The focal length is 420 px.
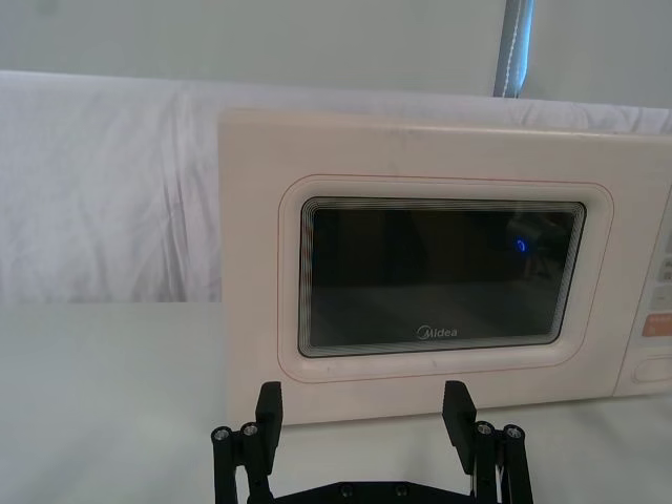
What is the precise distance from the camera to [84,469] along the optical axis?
308 mm

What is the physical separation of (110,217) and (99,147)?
4.02 inches

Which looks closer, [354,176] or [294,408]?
[354,176]

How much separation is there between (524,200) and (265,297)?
0.20 metres

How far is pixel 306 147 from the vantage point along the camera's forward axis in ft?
0.87

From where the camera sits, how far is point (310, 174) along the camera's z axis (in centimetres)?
27.1

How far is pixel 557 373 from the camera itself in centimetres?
36.8

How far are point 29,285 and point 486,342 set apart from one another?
653 millimetres

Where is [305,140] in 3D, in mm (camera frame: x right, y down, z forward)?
(-22, -71, 263)

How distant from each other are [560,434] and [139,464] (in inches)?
13.48

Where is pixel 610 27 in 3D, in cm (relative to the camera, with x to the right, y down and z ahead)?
(58.4, -48.5, 88.7)

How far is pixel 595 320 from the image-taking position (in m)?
0.36

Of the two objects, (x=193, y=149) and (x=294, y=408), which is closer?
(x=294, y=408)

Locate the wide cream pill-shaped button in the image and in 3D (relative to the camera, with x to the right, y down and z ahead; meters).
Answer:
(653,370), at (0.298, 0.111, 0.391)

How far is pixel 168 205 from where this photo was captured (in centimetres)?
62.5

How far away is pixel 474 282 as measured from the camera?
33.2 centimetres

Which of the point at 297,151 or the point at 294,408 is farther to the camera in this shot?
the point at 294,408

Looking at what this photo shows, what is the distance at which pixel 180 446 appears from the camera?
332 mm
